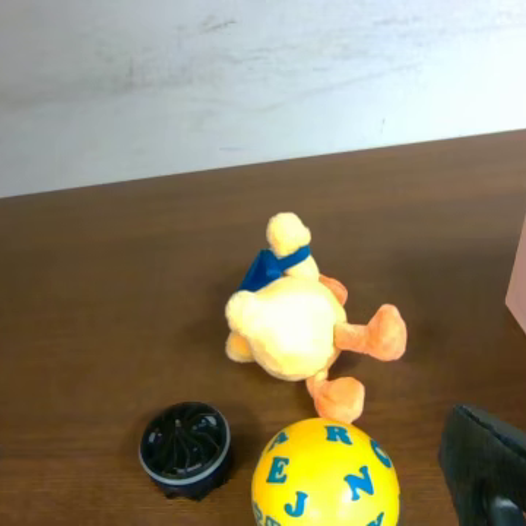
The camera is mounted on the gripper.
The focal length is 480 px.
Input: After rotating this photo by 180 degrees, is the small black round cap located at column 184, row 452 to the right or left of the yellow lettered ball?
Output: right
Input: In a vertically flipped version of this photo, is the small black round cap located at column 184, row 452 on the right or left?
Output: left
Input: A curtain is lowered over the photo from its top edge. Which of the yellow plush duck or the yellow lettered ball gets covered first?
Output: the yellow plush duck
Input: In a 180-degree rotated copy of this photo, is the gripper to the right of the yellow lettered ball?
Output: yes
